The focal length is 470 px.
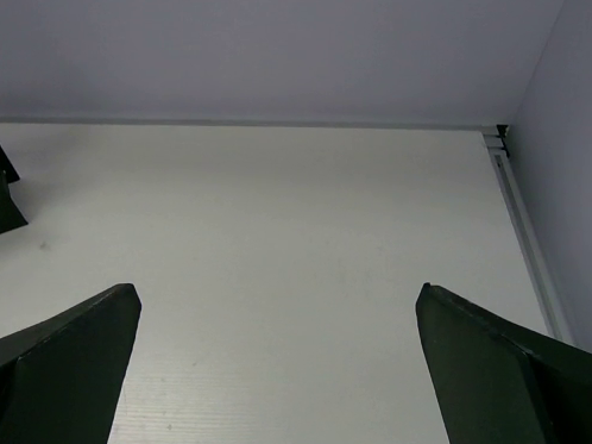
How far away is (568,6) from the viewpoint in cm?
60.5

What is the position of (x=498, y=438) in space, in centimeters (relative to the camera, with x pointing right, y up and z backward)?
(4.1, -4.3, -9.4)

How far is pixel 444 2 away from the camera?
0.629 meters

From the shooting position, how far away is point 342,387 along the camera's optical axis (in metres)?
0.476

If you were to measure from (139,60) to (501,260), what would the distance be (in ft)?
1.919

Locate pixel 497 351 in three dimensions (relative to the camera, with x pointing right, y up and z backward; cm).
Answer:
(4.0, -2.6, -9.4)

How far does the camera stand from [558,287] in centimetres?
57.4

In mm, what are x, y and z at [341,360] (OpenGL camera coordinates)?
(48, -146, -496)

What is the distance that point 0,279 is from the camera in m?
0.561

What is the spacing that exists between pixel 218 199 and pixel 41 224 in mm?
244

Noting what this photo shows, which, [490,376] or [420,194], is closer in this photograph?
[490,376]

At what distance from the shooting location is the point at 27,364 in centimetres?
8.3

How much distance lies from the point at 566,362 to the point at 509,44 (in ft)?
2.276

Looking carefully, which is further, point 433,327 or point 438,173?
point 438,173

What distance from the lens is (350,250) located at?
0.591 metres

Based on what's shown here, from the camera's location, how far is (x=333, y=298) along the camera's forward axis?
1.790ft

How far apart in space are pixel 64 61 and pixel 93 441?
74.4 centimetres

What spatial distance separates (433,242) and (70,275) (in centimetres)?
45.5

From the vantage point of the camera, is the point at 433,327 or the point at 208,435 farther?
the point at 208,435

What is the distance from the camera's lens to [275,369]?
488 mm

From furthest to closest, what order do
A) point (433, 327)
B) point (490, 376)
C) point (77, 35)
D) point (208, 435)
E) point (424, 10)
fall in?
point (77, 35)
point (424, 10)
point (208, 435)
point (433, 327)
point (490, 376)

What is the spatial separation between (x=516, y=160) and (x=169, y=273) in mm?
542

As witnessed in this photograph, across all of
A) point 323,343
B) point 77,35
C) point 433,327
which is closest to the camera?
point 433,327
